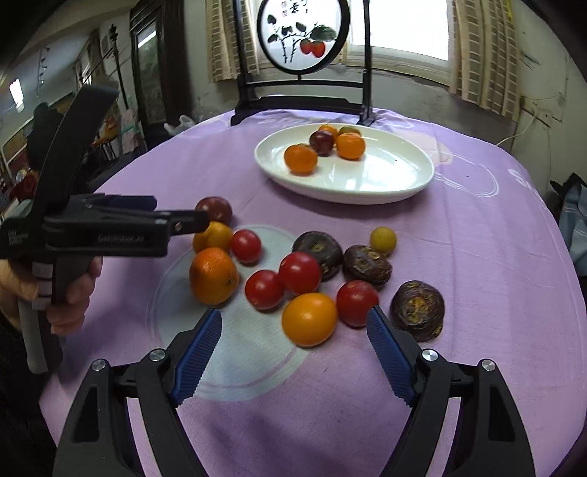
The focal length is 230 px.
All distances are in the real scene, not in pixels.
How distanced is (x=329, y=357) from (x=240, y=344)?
0.063m

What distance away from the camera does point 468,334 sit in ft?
0.435

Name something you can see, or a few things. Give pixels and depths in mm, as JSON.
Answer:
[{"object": "mandarin", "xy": [212, 275], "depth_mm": 153}, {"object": "dark wooden stand", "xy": [301, 98], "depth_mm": 486}, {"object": "white oval plate", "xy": [348, 195], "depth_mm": 208}, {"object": "small yellow fruit", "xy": [382, 240], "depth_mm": 189}]

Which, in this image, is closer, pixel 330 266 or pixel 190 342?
pixel 190 342

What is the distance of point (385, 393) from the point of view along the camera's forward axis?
0.386ft

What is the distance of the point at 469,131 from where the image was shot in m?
0.718

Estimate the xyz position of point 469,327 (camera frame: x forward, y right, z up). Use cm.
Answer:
(13.6, 14.4, -6.4)

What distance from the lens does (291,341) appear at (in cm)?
15.1

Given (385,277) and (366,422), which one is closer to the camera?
(366,422)

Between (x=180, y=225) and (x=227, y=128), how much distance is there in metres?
0.475

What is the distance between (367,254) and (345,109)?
441 millimetres

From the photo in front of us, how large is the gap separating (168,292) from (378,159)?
1.119 ft

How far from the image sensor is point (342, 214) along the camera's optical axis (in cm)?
24.0

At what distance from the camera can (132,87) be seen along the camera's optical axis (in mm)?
1127

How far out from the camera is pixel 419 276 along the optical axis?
0.586 feet

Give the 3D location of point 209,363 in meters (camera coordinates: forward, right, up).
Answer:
(0.140, -0.061, -0.082)

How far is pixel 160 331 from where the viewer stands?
0.156 metres

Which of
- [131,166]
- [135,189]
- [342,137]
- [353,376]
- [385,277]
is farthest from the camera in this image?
[131,166]
